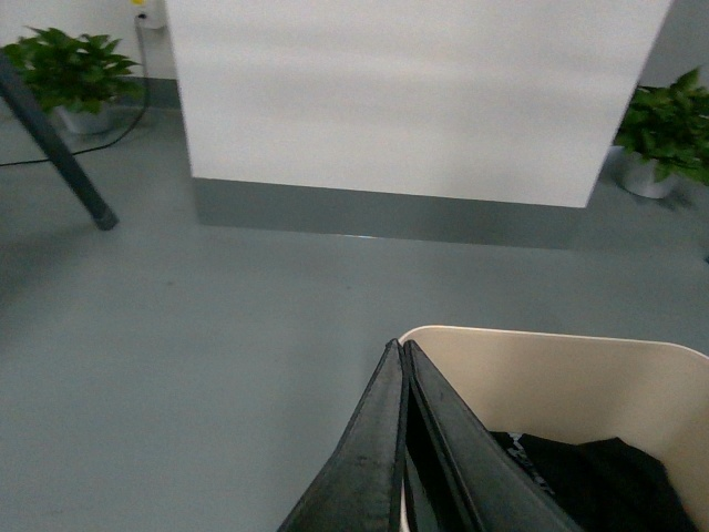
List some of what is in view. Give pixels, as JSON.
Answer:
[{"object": "hamper", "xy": [553, 376]}, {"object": "cable", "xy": [81, 152]}]

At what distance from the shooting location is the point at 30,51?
1.282 m

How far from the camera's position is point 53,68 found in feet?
4.215

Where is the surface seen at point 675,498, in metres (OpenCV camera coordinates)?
(0.369, 0.259, 0.504)

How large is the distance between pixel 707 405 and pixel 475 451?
22.34 inches

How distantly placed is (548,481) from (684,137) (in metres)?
1.200

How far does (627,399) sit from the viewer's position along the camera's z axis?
54.1 centimetres

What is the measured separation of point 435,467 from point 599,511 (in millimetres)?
582

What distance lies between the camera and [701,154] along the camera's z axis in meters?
1.248

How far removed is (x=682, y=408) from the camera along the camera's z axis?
0.505m

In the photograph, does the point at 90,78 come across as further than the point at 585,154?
Yes

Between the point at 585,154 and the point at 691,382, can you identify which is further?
the point at 585,154

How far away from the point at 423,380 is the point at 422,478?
1.7cm

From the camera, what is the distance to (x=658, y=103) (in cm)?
128.5

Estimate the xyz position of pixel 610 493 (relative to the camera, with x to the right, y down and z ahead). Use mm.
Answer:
(306, 263, 521)

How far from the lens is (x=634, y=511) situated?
1.653 feet

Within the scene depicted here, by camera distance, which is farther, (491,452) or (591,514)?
(591,514)

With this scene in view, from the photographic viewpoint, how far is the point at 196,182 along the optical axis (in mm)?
975
